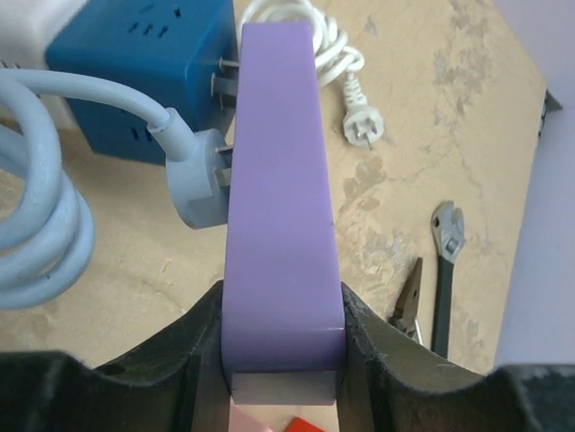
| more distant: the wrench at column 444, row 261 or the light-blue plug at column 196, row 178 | The wrench. |
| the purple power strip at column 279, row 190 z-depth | 12.9 centimeters. |
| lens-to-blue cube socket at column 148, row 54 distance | 16.0 centimeters. |
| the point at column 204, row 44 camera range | 16.4 centimeters. |
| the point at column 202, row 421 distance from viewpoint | 8.2 centimeters. |
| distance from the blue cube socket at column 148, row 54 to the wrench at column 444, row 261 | 37.8 centimeters. |
